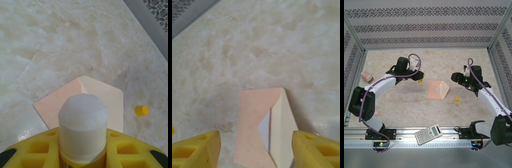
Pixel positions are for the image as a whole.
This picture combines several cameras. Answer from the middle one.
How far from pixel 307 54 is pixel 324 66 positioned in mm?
38

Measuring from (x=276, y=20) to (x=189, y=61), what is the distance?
40.2 centimetres

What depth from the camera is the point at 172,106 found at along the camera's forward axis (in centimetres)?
57.3

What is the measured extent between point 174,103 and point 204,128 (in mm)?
261

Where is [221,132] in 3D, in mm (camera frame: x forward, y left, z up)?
(349, 89, -124)

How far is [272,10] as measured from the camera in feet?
1.051

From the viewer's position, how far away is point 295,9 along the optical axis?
280 mm

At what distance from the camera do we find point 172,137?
1.706ft

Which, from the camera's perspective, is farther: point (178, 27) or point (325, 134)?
point (178, 27)

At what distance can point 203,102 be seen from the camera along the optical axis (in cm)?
43.1

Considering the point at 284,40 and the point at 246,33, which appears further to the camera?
the point at 246,33

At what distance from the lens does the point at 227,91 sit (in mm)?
366

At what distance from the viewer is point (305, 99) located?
232 millimetres

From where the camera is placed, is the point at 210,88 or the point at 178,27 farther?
the point at 178,27

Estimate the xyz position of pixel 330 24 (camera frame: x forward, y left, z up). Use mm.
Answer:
(230, -125, 99)

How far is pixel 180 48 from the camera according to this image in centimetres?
64.5

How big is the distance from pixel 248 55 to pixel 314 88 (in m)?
0.179
